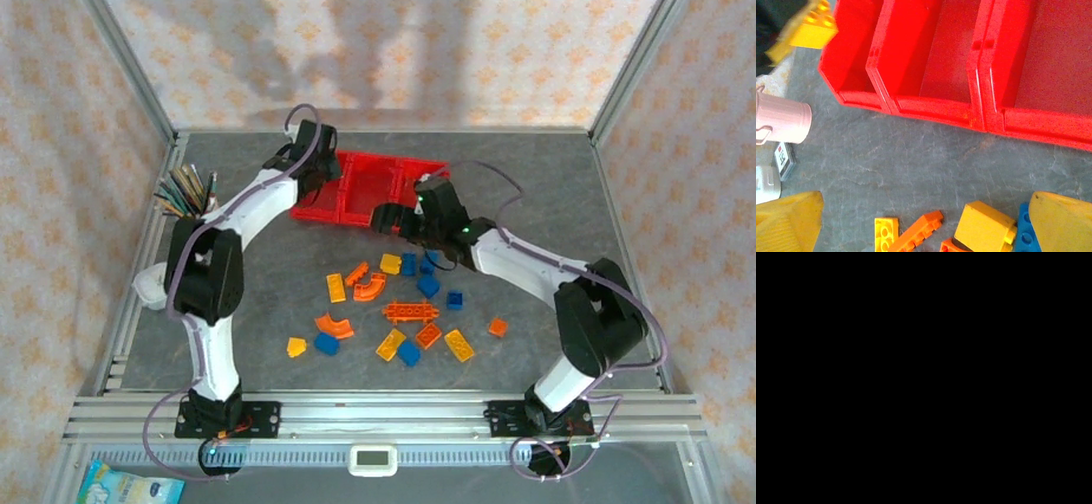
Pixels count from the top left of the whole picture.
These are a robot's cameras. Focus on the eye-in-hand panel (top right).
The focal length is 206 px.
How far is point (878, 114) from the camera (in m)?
0.316
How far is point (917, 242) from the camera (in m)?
0.220
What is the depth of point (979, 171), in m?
0.211
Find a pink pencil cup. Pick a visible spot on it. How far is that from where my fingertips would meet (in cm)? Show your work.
Where the fingertips would meet: at (926, 201), depth ≈ 9.3 cm
Pink pencil cup: at (785, 122), depth ≈ 39.4 cm
Forward = object depth − fingertip depth = 39.4 − 9.3 = 30.1 cm
Right of the fingertips ≈ -27.4 cm
Down from the fingertips ≈ -3.9 cm
Distance = √(forward² + right² + down²) = √(30.1² + (-27.4)² + (-3.9)²) = 40.9 cm
